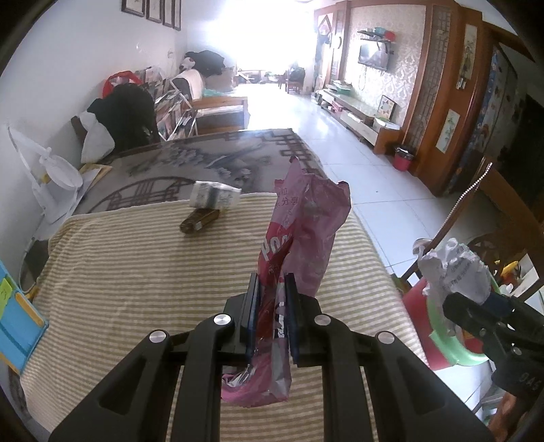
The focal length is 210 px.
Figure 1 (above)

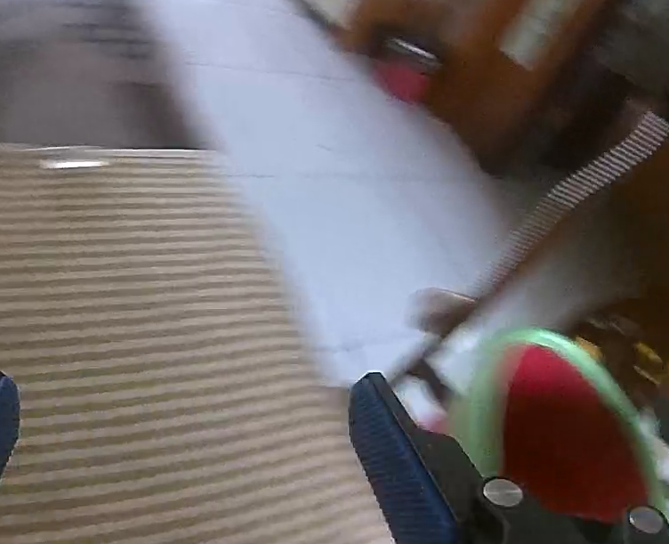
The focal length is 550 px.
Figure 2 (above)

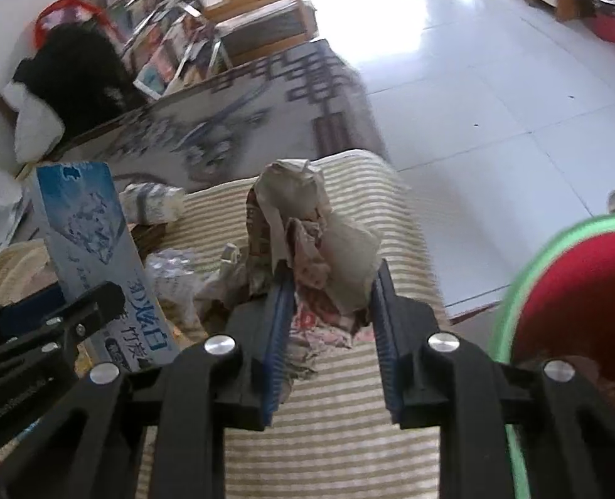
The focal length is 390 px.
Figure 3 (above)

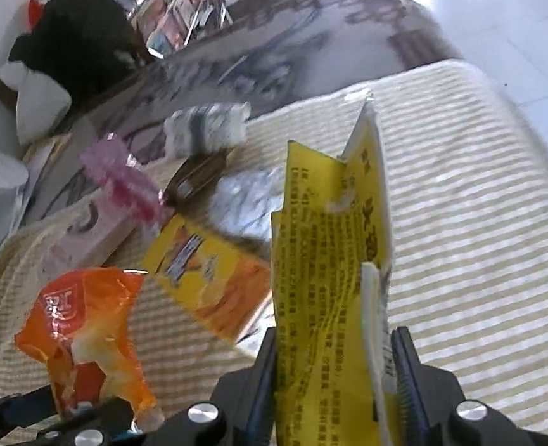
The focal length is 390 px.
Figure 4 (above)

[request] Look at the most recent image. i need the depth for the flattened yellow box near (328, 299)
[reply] 10.8cm.
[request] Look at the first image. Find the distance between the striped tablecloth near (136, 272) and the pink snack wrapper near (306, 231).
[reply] 31.1cm.
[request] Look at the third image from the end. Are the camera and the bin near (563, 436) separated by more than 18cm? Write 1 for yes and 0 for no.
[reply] 1
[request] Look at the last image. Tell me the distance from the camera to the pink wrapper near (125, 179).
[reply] 37.0cm.
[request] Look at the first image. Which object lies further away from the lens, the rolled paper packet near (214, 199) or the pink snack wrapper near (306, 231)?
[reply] The rolled paper packet.
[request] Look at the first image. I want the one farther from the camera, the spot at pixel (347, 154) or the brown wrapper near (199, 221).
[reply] The spot at pixel (347, 154).
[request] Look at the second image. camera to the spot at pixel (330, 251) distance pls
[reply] 156.5cm.
